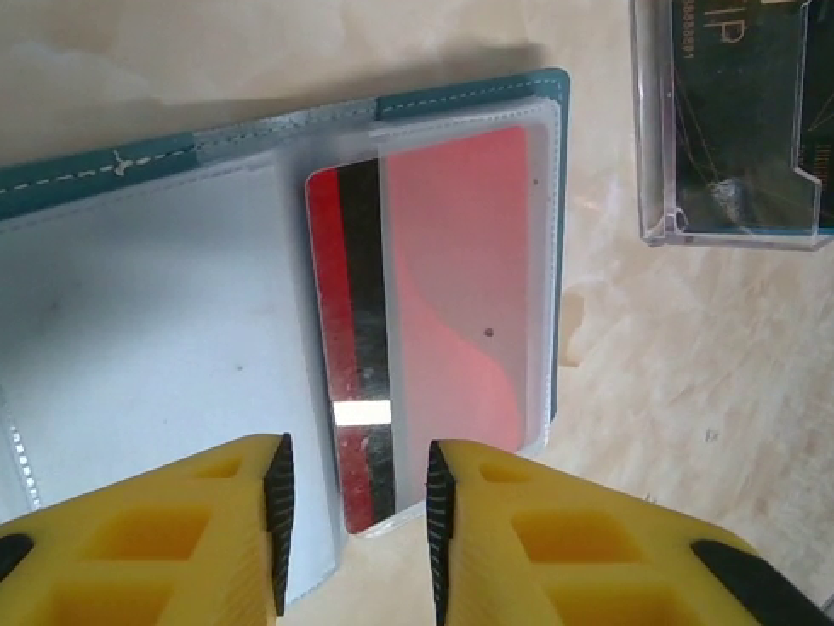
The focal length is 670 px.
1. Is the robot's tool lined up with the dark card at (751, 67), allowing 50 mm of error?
no
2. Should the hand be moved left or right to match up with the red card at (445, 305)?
right
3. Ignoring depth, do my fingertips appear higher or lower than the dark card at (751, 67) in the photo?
lower
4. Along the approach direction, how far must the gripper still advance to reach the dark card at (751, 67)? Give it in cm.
11.8
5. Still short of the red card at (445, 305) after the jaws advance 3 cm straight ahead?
yes
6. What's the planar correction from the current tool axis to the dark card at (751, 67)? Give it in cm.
10.9 right, 3.0 up
